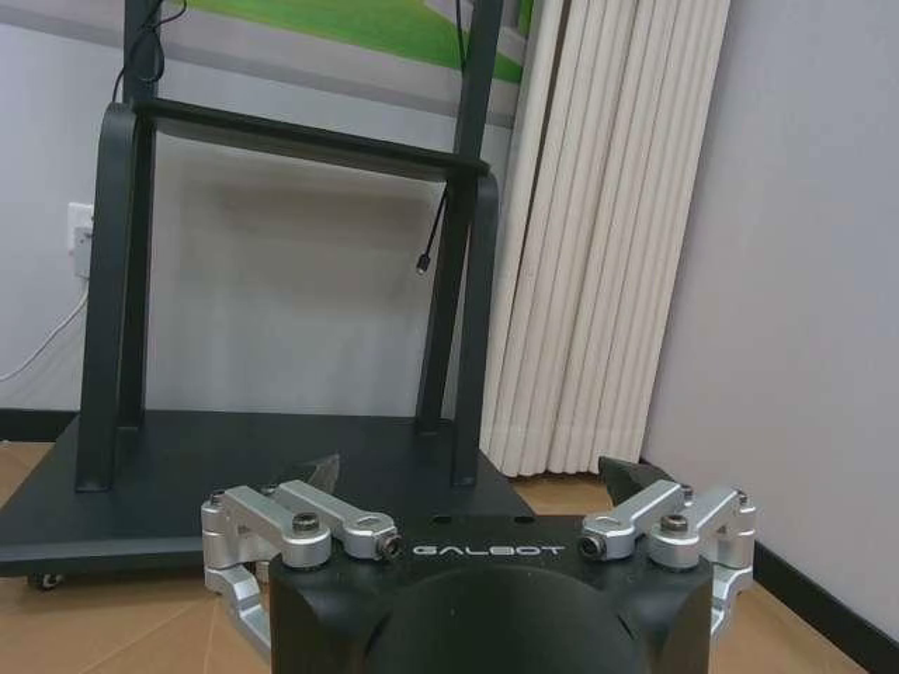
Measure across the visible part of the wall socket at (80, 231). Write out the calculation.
Real size ≈ 12.4 cm
Edge pixels: (80, 204), (80, 277)
Size in the image = 277 − 204 = 73 px
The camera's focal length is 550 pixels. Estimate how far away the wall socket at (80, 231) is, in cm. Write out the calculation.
Distance = focal length × real size ÷ size in the image = 550 × 12.4 ÷ 73 = 93.4 cm
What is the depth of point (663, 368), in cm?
115.6
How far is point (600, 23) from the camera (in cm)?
94.1
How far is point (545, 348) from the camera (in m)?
1.048
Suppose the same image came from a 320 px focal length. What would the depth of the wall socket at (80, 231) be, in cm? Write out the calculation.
Distance = focal length × real size ÷ size in the image = 320 × 12.4 ÷ 73 = 54.4 cm
